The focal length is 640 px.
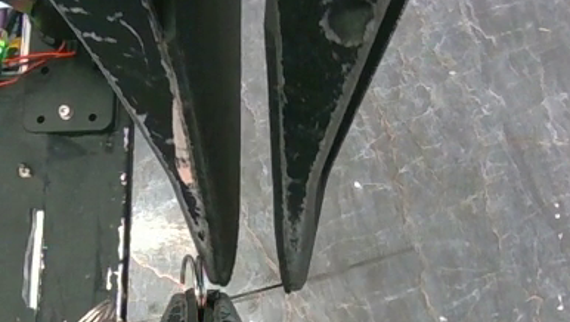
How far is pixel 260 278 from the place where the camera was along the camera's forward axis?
0.433 m

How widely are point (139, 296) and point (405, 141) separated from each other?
0.704 ft

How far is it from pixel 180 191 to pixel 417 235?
32.8cm

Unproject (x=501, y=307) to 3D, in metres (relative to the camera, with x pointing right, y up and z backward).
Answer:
(0.139, -0.096, -0.425)

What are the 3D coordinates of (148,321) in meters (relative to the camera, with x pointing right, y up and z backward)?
(-0.094, -0.110, -0.423)

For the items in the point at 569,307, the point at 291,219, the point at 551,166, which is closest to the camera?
the point at 291,219

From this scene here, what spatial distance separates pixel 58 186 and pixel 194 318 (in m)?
0.363

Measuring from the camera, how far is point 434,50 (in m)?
0.485

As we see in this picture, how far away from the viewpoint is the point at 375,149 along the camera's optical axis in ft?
1.513

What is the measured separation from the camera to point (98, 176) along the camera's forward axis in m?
0.454

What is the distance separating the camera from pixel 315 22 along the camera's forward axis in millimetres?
102

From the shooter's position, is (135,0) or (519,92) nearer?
(135,0)

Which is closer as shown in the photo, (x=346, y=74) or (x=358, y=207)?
(x=346, y=74)

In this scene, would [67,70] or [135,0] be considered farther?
[67,70]

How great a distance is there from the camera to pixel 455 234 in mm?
441

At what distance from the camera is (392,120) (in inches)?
18.43

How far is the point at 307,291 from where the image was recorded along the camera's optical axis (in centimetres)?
42.9

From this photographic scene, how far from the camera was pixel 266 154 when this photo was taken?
1.511 ft

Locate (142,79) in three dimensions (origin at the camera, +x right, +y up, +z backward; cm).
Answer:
(-2.6, 1.5, -11.4)

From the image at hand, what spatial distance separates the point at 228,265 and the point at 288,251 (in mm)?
18

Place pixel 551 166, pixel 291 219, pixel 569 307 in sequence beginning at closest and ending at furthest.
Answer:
pixel 291 219 < pixel 569 307 < pixel 551 166

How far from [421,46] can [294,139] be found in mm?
385

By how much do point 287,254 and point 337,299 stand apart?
0.959ft
